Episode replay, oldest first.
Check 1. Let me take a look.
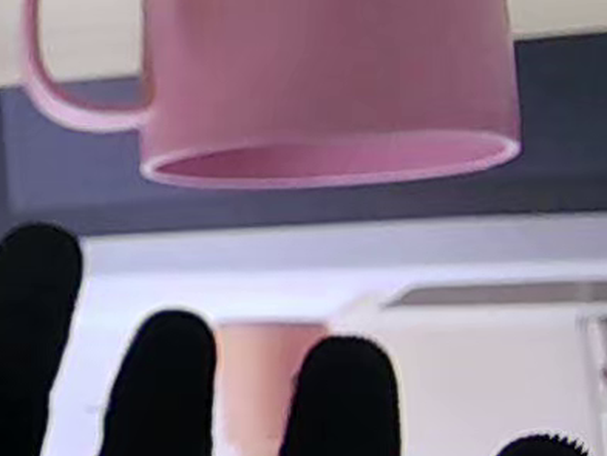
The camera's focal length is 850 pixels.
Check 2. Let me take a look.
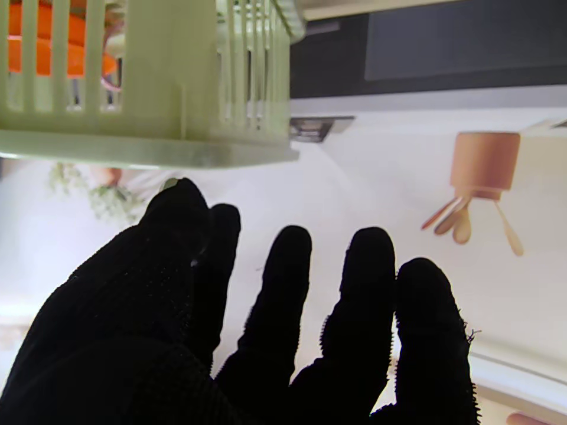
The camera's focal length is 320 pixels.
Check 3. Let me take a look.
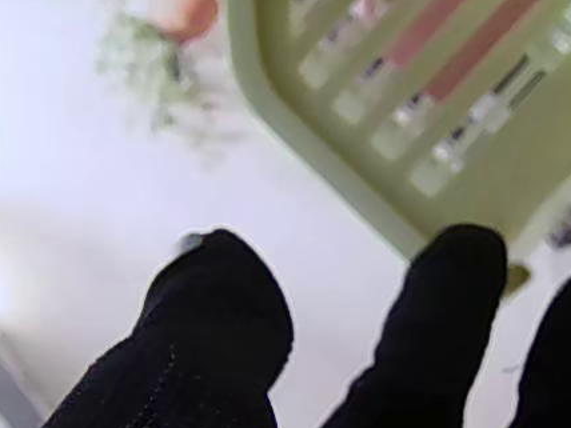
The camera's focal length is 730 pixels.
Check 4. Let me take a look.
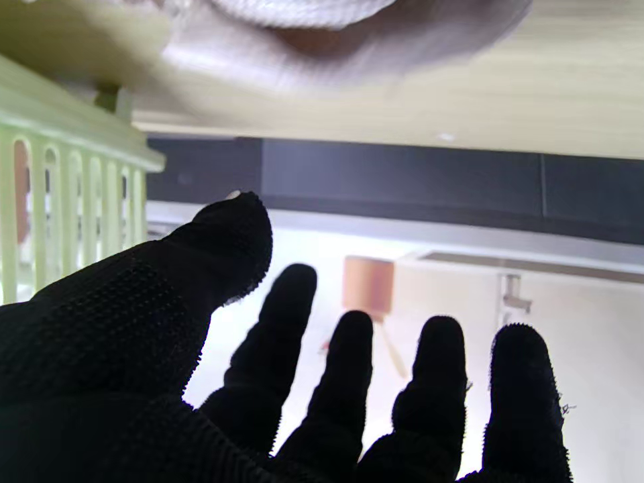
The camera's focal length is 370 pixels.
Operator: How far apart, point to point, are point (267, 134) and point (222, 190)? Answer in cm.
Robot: 16.5 cm.
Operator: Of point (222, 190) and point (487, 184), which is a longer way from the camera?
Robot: Point (222, 190).
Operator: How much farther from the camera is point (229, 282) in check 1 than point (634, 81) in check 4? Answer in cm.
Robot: 31.7 cm.
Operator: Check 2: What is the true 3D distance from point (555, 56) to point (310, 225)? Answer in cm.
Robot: 38.7 cm.
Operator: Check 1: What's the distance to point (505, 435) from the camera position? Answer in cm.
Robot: 50.8 cm.
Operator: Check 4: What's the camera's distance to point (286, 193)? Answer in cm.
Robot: 53.2 cm.
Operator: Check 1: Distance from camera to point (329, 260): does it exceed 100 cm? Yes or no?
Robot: No.
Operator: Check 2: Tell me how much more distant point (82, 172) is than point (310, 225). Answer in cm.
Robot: 10.9 cm.
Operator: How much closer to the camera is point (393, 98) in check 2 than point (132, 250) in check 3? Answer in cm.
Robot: 38.6 cm.
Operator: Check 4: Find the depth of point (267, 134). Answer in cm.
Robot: 42.0 cm.
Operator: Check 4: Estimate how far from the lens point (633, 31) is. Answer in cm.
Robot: 16.5 cm.
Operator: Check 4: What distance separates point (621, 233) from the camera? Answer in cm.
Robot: 45.2 cm.
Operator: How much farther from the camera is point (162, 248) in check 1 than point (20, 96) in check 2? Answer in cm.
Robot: 38.8 cm.
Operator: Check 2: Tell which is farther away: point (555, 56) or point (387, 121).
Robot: Point (387, 121).
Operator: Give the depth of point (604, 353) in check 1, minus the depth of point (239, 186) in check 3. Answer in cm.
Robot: -36.6 cm.
